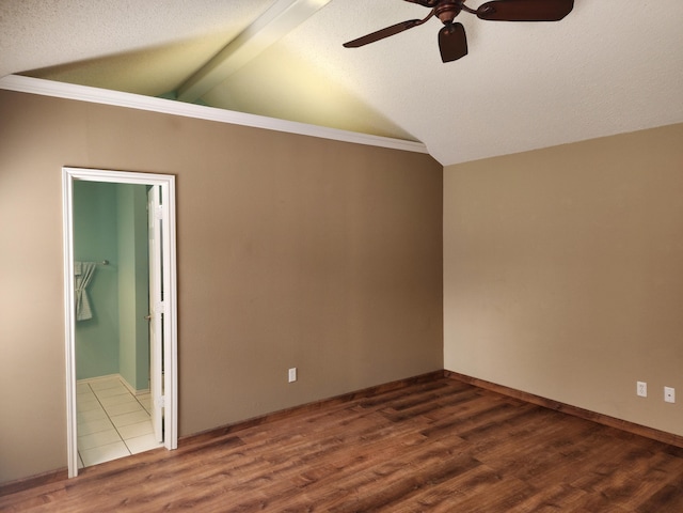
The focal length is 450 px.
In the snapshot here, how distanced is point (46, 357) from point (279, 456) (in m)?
1.62

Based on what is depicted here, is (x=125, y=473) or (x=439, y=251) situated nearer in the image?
(x=125, y=473)

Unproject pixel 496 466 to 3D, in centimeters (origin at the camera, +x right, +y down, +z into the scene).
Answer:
(103, 139, 298)

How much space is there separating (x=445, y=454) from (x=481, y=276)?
201 cm

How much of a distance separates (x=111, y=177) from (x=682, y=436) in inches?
173

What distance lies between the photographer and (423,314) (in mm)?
4801

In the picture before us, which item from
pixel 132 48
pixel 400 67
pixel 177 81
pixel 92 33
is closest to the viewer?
pixel 92 33

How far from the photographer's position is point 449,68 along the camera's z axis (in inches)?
132

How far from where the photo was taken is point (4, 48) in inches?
79.6

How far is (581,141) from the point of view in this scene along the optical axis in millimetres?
3791

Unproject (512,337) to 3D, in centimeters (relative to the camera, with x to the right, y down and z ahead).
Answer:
(165, 78, 434)

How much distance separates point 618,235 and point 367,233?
6.84 ft

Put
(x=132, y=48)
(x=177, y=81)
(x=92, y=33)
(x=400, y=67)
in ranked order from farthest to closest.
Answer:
(x=177, y=81)
(x=400, y=67)
(x=132, y=48)
(x=92, y=33)

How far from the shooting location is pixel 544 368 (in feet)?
13.4

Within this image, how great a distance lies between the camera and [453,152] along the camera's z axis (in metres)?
4.65

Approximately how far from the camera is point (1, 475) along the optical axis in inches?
104

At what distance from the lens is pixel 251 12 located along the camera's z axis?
2873mm

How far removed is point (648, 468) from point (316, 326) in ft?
8.46

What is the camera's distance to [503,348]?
443 cm

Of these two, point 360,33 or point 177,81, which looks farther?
point 177,81

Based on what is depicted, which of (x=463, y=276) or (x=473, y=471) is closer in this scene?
(x=473, y=471)

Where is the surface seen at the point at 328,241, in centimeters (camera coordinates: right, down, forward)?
(-12, -14, 404)

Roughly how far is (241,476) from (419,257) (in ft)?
9.08
